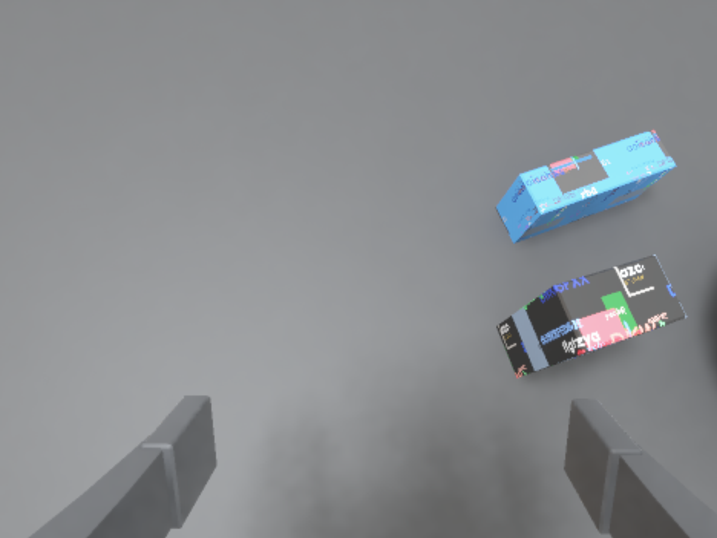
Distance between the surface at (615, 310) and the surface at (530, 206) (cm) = 7
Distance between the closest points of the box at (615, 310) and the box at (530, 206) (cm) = 4
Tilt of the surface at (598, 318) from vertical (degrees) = 90
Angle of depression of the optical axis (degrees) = 69
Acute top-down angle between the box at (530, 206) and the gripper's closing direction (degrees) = 24
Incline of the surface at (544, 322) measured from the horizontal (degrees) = 90
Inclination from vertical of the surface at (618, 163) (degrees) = 90
